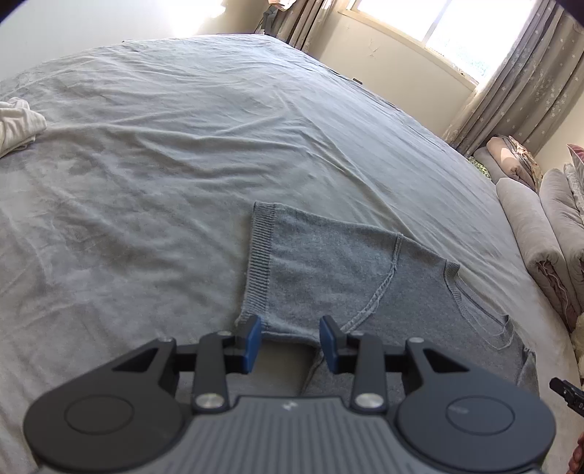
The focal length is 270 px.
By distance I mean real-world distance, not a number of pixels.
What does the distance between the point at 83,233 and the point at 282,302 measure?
0.581 ft

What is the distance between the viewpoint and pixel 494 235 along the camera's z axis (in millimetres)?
583

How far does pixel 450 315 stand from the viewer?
287 mm

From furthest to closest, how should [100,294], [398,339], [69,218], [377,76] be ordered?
[377,76] > [398,339] > [69,218] > [100,294]

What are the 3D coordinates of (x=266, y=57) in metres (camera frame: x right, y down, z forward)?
(-0.083, -0.720, 0.794)

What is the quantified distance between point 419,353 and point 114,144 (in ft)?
1.116

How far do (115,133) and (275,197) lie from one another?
216 mm

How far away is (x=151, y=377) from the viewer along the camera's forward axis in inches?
2.56

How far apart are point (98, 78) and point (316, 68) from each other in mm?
925

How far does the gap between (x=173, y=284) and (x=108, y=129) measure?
23.8 centimetres

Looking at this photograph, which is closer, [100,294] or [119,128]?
[100,294]

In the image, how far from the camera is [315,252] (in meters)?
0.267

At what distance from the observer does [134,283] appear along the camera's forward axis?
0.568 feet

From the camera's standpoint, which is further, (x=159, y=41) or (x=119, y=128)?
(x=159, y=41)

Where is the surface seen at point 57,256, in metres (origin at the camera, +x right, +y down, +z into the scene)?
(-0.180, -0.001, 0.154)

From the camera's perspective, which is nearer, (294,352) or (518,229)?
(294,352)

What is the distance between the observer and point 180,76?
1.427ft

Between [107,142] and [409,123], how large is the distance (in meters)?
1.096

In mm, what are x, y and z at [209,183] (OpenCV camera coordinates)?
(-84, -76, 269)

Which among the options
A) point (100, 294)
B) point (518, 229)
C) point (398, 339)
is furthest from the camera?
point (518, 229)

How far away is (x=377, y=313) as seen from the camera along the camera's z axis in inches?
9.67

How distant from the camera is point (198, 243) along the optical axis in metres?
0.218

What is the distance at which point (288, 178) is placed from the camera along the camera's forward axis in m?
0.330
